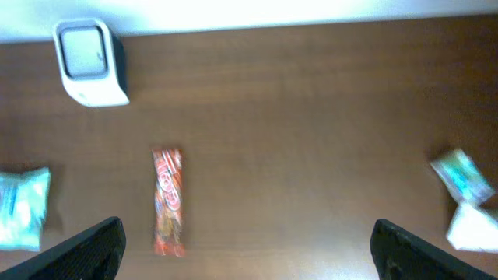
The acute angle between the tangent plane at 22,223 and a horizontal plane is 38 degrees.
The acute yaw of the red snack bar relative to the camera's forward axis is 9 degrees.
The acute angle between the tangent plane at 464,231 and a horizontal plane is 35 degrees.
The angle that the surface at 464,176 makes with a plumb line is 65 degrees.
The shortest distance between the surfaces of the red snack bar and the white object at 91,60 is 10 cm.
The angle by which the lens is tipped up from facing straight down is 11 degrees.
